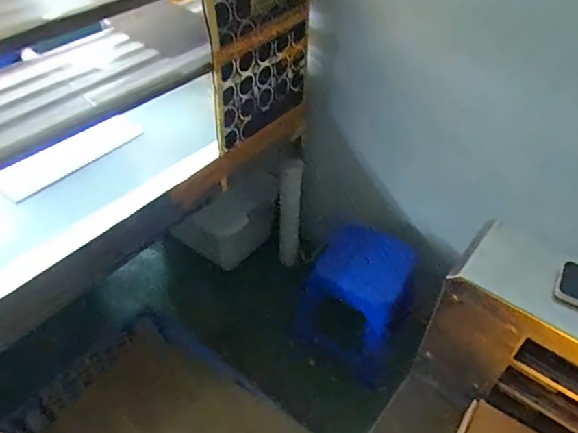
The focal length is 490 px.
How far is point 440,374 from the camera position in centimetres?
85.9

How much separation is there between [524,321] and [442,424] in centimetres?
23.9

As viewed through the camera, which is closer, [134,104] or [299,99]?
[134,104]

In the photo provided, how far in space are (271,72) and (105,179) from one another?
24.07 inches

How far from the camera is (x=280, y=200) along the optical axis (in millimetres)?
1892

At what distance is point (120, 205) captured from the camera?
1705 millimetres

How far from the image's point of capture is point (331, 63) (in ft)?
4.965

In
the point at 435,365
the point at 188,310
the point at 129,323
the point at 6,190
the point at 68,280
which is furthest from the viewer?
the point at 188,310

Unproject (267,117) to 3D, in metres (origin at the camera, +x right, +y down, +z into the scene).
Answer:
(-0.067, -0.306, 1.515)

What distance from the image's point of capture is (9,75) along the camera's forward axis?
108.8cm

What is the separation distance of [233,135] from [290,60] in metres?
0.295

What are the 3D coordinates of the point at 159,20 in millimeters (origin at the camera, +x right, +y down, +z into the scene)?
(-349, -528, 1320)

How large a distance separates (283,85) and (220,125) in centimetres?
25.9

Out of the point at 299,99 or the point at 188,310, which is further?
the point at 188,310

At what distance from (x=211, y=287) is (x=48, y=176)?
0.967m

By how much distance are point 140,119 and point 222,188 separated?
30.8cm

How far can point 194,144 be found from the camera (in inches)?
70.35

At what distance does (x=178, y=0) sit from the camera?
1.332 m

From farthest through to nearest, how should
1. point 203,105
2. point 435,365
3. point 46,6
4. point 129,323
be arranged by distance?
1. point 129,323
2. point 203,105
3. point 46,6
4. point 435,365

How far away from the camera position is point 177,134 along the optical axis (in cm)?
162.0

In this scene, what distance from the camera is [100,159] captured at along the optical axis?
141.8 cm

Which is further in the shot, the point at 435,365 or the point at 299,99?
the point at 299,99

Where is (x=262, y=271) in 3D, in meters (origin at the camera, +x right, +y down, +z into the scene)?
(-0.112, 0.234, 2.082)
